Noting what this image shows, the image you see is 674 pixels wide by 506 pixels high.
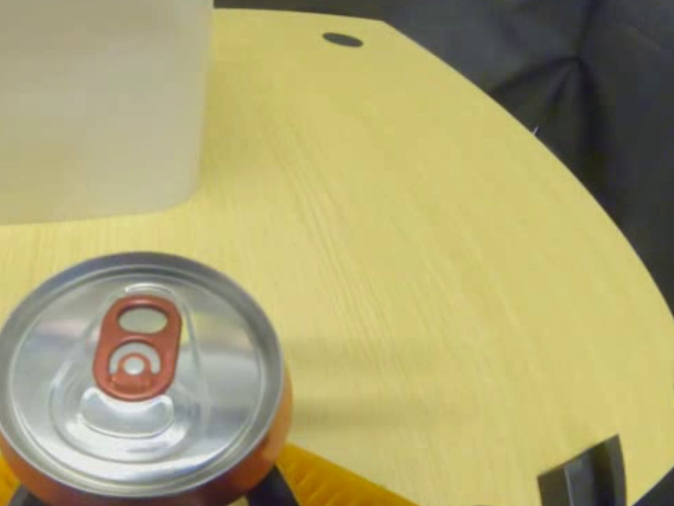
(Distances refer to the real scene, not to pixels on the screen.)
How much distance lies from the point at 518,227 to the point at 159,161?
0.265 metres

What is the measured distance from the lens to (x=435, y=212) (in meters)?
0.308

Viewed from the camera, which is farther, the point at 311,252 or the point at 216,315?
the point at 311,252

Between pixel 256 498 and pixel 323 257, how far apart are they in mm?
161

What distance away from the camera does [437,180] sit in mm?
337

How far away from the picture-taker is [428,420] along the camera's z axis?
200 millimetres

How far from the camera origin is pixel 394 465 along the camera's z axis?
180 millimetres

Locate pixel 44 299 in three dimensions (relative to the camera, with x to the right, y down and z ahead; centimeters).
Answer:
(-6.8, 1.3, 8.8)

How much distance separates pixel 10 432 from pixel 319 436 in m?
0.136

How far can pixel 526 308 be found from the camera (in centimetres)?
27.0

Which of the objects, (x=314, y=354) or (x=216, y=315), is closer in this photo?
(x=216, y=315)

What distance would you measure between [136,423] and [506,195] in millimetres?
343

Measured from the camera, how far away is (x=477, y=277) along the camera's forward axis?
275 millimetres

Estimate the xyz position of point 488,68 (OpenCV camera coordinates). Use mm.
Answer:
(318, -365, 725)

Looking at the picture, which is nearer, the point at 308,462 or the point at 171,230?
the point at 308,462

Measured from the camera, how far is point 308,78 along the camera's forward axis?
0.415 m

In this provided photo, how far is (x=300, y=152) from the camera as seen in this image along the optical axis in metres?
0.317

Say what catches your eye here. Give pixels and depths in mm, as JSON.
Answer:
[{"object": "bin", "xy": [28, 17], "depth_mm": 125}, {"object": "pop can", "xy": [136, 383], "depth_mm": 84}]
